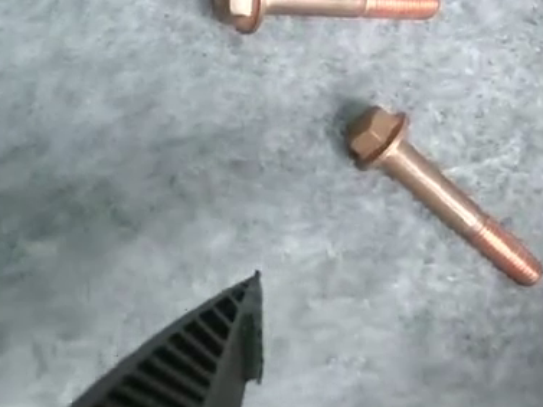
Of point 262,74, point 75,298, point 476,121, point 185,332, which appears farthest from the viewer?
point 476,121

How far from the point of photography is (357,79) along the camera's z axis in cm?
19.8

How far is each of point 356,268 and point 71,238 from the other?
0.077 meters

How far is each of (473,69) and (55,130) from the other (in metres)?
0.135

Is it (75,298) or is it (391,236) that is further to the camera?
(391,236)

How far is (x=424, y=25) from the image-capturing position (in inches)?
8.36

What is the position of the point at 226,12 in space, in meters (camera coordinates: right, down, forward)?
(-0.012, -0.052, 0.178)

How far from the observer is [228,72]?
0.183 m

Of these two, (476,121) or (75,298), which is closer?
(75,298)

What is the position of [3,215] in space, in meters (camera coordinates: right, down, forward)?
(-0.062, 0.003, 0.154)

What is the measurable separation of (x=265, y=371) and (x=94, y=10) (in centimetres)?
10.4

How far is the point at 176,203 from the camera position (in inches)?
6.65

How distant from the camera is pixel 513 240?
19.7 centimetres

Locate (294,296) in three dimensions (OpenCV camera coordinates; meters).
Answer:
(0.006, 0.025, 0.175)

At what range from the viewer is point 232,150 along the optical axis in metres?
0.178

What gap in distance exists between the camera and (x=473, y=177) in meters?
0.205

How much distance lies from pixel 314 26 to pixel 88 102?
7.2 centimetres

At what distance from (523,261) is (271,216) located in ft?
0.266

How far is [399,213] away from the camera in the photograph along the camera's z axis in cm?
19.2

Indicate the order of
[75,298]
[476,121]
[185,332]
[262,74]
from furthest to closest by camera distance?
1. [476,121]
2. [262,74]
3. [75,298]
4. [185,332]

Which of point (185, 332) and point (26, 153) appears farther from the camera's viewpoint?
point (26, 153)

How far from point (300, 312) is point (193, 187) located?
4.4 centimetres

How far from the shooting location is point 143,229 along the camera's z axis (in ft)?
0.539
